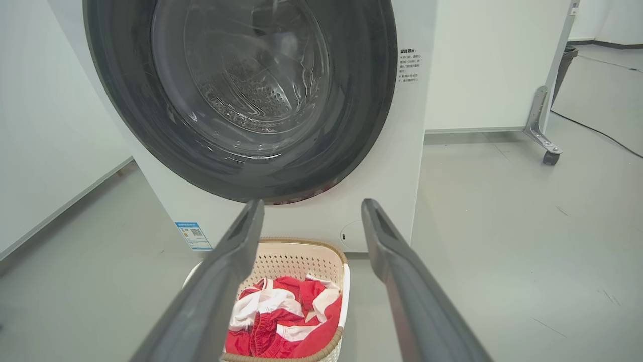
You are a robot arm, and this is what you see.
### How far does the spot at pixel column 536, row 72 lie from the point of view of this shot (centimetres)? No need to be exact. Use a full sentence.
The camera is separated from the spot at pixel column 536, row 72 by 88 cm.

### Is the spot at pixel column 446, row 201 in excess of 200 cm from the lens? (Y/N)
N.

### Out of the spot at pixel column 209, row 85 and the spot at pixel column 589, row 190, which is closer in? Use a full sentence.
Looking at the spot at pixel column 209, row 85 and the spot at pixel column 589, row 190, the camera sits closer to the spot at pixel column 209, row 85.

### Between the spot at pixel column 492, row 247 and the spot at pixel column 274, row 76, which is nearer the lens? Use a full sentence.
Weighing the spot at pixel column 274, row 76 against the spot at pixel column 492, row 247 for camera distance, the nearer is the spot at pixel column 274, row 76.

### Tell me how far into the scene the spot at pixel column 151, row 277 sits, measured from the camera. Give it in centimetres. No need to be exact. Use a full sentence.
The camera is separated from the spot at pixel column 151, row 277 by 75 cm.

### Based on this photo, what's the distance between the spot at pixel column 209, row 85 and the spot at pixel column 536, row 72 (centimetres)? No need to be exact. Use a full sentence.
In the real scene, the spot at pixel column 209, row 85 and the spot at pixel column 536, row 72 are separated by 113 cm, point to point.

